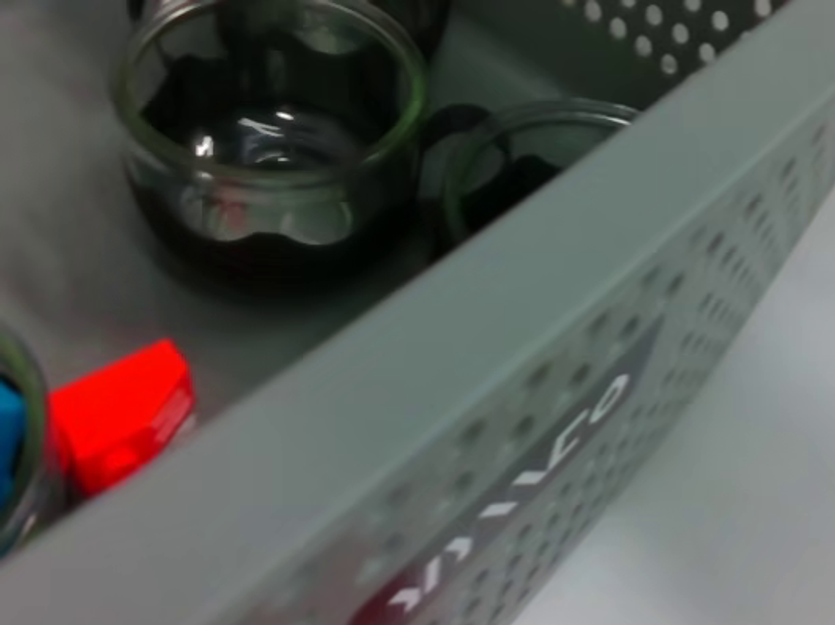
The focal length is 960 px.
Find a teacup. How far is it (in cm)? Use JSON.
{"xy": [269, 142], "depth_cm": 27.0}
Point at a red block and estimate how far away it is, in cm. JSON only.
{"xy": [119, 414], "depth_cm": 21.0}
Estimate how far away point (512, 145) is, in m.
0.247
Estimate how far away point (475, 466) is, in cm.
10.1
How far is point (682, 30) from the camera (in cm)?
27.3
